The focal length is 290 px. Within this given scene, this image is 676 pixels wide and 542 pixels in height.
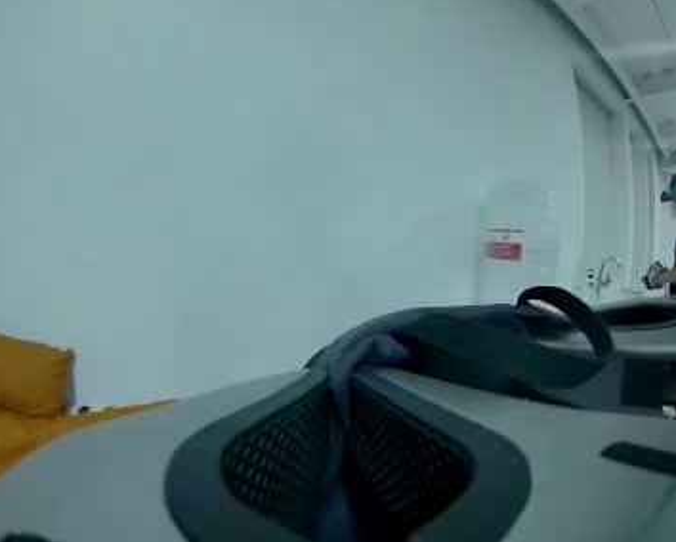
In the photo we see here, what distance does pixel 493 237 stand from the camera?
90.4 centimetres

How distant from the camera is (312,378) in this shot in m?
0.10

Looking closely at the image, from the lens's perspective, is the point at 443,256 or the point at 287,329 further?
the point at 443,256

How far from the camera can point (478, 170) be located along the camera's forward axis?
3.264 feet

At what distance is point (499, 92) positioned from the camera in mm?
1001

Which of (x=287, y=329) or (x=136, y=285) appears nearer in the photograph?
(x=136, y=285)

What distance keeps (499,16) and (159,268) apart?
1.74 meters

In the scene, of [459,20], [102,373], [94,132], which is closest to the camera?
[94,132]

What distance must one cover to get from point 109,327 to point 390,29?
122.8 cm

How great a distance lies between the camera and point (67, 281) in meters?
0.54

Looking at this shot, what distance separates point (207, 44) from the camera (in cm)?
58.4

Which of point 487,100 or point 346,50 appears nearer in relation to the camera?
point 346,50

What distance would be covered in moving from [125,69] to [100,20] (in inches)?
7.40

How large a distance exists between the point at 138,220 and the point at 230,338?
37.6 cm

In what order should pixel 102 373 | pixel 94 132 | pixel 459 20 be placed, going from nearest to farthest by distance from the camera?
1. pixel 94 132
2. pixel 102 373
3. pixel 459 20

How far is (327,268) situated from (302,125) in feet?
1.34

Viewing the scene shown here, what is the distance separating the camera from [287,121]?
705 mm

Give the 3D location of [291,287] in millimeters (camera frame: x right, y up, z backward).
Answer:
(-126, -45, -777)

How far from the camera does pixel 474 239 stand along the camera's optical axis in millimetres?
1025

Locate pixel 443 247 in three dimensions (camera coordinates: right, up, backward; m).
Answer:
(0.368, 0.078, -0.971)

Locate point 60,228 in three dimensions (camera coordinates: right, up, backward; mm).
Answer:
(-660, 81, -519)

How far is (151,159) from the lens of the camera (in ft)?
1.93

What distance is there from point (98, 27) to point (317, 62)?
62.9 cm
